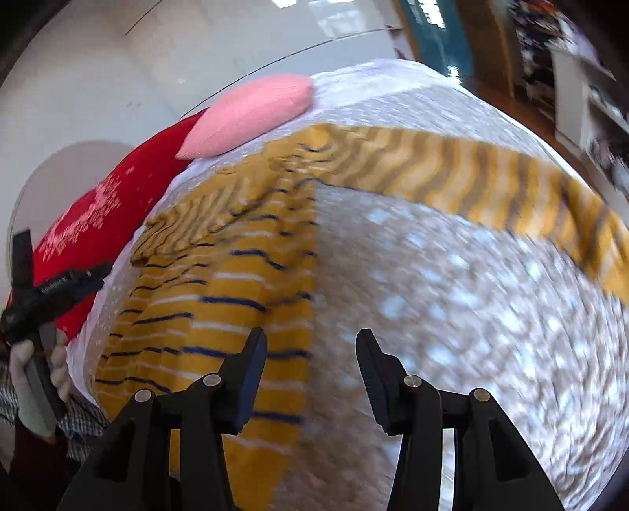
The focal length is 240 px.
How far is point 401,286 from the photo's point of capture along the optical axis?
0.535ft

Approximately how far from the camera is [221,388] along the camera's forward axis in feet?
0.231

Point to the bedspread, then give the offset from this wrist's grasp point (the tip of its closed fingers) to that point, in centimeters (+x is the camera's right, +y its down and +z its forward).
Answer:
(471, 314), offset (10.1, -0.9, -0.2)

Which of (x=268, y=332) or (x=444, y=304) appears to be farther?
(x=268, y=332)

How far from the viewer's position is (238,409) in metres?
0.067

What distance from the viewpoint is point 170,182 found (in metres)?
0.724

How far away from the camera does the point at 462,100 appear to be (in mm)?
299

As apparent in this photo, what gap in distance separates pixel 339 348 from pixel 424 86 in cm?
63.8

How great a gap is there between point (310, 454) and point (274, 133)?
0.641m

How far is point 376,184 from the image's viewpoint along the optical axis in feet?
0.796

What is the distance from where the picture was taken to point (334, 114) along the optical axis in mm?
469

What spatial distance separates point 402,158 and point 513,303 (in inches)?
7.84

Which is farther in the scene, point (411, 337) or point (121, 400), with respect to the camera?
point (121, 400)

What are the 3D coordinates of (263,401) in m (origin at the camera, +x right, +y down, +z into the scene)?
(-0.034, 0.094, 0.154)

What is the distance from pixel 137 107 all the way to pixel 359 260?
2.433 metres

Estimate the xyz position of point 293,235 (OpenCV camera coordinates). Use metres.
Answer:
(-0.018, -0.036, 0.243)

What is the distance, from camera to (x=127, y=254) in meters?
0.536

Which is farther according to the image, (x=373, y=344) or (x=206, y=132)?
(x=206, y=132)
